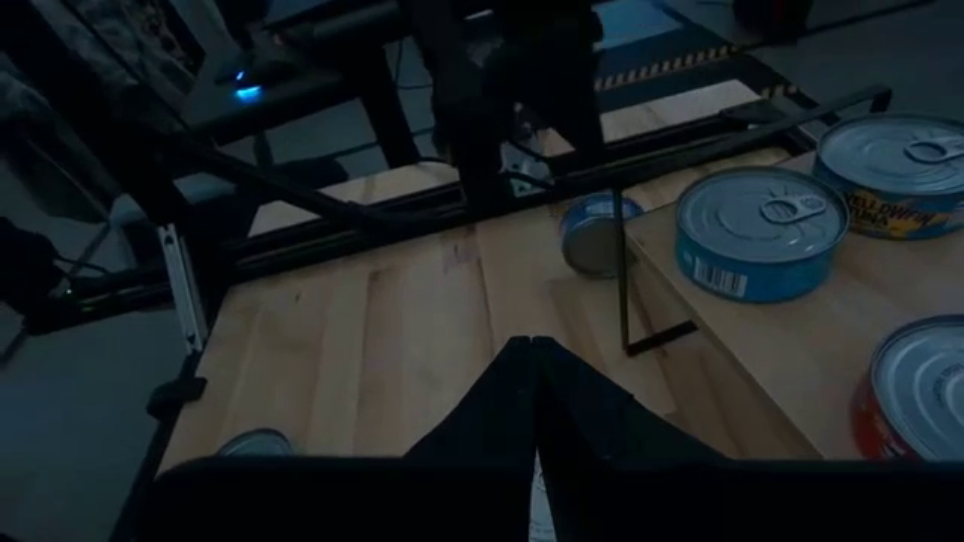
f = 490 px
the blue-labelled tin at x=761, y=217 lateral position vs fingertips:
15.1 centimetres to the right.
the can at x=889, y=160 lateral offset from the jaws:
22.4 centimetres to the right.
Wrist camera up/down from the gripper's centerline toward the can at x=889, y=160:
Up.
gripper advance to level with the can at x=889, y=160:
19.0 centimetres.
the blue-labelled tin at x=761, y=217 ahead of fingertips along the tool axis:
18.2 centimetres.
